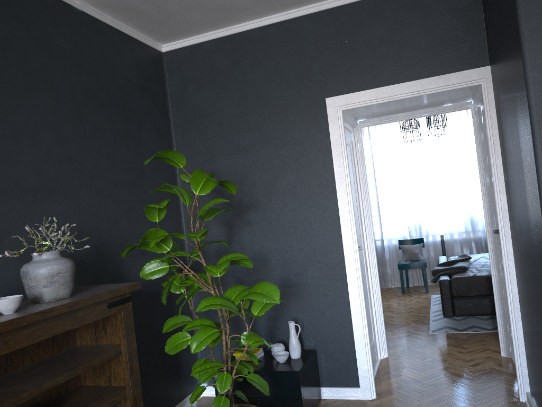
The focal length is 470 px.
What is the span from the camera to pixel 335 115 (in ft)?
11.5

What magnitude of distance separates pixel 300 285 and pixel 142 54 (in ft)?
7.27

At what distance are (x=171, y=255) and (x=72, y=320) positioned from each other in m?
0.76

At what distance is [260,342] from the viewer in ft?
8.54

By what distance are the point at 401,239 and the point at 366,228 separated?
3680 millimetres

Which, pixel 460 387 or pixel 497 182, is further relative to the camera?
pixel 460 387

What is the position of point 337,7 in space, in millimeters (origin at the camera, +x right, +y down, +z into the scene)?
(498, -1524, 3521)

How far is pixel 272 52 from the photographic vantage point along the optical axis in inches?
146

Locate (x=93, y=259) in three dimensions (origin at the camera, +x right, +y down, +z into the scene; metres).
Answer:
(-1.12, 0.30, 2.95)

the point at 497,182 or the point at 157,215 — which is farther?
the point at 497,182

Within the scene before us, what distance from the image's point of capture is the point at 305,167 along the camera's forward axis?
364 cm

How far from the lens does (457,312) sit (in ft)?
16.2

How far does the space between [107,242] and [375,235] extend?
224 inches

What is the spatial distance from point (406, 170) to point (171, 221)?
502 cm

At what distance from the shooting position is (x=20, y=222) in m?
2.47

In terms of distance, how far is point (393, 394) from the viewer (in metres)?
3.54

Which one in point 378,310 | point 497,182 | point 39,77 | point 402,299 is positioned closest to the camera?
point 39,77

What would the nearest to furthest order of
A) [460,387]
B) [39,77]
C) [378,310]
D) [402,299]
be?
1. [39,77]
2. [460,387]
3. [378,310]
4. [402,299]

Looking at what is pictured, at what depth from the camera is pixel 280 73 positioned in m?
3.69

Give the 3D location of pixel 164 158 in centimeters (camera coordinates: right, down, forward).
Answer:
(-63, -31, 279)

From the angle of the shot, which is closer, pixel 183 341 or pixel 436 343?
pixel 183 341

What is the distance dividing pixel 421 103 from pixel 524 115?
1.75 metres

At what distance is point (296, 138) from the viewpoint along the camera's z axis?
12.0 ft
